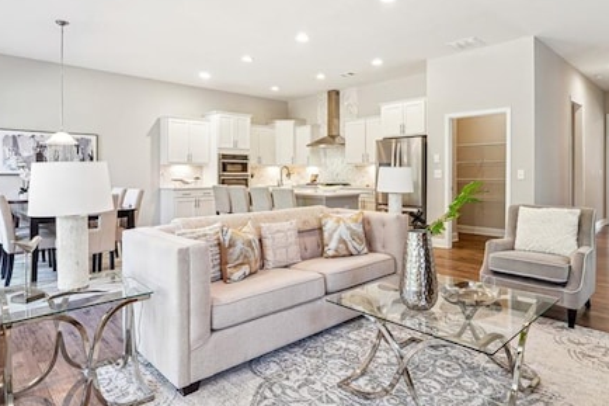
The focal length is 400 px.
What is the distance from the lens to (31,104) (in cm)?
649

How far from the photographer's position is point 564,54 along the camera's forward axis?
19.4 ft

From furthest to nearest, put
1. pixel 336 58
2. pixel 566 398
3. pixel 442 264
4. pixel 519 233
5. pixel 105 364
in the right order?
pixel 336 58 → pixel 442 264 → pixel 519 233 → pixel 105 364 → pixel 566 398

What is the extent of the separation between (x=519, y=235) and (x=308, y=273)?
80.9 inches

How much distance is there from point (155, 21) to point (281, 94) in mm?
4675

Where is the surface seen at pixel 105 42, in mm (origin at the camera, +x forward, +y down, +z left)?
(5568, -2221, 2740)

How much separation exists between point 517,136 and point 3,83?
25.1 ft

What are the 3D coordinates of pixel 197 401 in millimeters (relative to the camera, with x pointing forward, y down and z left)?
(2136, 1020, 551)

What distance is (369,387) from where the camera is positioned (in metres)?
2.23

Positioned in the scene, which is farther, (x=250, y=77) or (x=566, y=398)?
(x=250, y=77)

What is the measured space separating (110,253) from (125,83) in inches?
146

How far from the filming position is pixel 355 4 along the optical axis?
4.22 meters

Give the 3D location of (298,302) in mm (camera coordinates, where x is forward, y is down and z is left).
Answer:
(2688, 656, 37)

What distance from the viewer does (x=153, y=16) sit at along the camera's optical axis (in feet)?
15.1

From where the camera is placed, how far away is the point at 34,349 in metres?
2.82

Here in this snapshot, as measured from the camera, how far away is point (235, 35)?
5242 mm

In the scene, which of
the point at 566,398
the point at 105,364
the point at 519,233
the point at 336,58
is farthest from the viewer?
the point at 336,58

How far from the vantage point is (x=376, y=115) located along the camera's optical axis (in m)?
7.94

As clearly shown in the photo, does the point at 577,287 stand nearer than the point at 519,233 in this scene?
Yes

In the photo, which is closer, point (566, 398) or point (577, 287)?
point (566, 398)

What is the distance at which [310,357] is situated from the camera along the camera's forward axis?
259cm

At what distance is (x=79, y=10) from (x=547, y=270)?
5297 millimetres

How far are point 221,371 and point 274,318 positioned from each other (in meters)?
0.42
